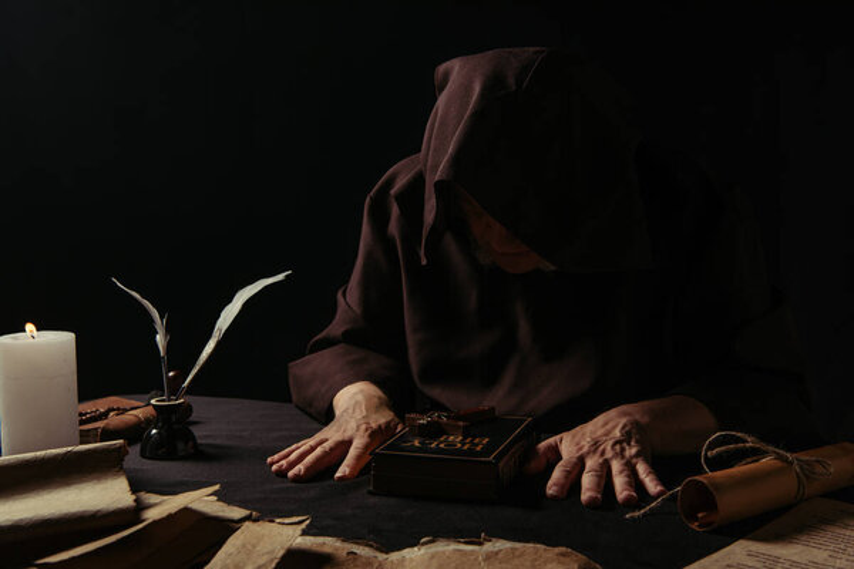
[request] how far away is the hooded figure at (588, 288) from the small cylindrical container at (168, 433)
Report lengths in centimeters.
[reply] They're about 66.0 cm apart.
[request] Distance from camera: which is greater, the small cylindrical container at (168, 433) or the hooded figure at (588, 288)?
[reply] I think the hooded figure.
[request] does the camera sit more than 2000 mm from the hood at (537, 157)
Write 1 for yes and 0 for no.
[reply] 0
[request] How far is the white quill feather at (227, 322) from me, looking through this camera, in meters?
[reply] The depth is 1.540 m.
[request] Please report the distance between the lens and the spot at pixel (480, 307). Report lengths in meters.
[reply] About 1.818 m from the camera.
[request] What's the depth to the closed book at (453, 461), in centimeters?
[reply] Its depth is about 133.0 cm.
